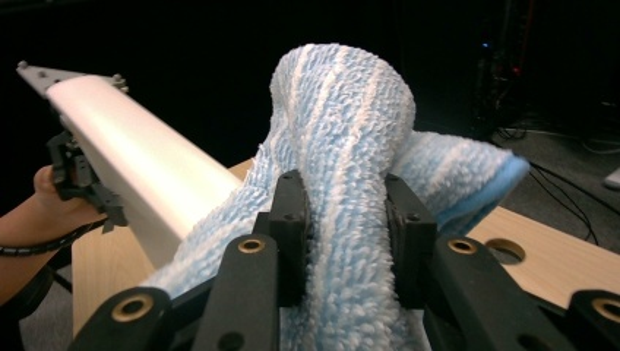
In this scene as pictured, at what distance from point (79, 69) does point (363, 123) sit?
1.321 meters

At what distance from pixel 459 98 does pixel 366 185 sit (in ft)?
5.947

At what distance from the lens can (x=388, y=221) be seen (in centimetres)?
8.5

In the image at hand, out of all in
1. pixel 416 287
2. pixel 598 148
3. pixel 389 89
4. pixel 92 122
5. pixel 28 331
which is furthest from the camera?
pixel 598 148

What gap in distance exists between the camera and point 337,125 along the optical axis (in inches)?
3.79

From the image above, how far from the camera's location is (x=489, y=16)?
1.748 metres

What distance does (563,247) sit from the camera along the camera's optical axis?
41.6cm

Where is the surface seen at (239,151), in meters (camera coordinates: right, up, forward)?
(-0.337, 0.121, 1.539)

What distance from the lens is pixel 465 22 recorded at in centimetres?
148.6

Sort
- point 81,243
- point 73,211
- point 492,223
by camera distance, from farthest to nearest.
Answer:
point 81,243
point 492,223
point 73,211

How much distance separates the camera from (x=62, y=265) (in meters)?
1.413

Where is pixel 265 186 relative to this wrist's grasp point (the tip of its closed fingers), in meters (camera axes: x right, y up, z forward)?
(-0.026, 0.004, 0.012)

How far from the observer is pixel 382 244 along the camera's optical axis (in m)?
0.081

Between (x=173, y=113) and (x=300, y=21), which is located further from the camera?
(x=300, y=21)

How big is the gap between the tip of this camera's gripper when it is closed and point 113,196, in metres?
0.207

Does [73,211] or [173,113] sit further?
[173,113]

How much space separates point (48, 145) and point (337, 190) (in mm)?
327

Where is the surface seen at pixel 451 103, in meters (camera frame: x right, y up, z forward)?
(0.764, 0.393, 1.696)

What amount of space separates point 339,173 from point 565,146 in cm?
212.4

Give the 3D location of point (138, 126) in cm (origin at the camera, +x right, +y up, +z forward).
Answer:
(-10.6, 3.1, 19.7)

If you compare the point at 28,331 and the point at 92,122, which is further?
the point at 28,331

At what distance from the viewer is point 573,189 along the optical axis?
1441 mm

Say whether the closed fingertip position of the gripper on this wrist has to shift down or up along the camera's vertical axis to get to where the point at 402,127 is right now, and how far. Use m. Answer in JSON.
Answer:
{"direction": "up", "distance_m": 0.024}

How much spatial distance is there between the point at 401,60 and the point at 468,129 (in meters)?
0.539

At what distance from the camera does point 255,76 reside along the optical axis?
1435 mm

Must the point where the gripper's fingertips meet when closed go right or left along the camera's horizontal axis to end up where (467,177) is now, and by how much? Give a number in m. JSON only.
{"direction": "right", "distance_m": 0.045}

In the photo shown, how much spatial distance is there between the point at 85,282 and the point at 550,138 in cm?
219.6
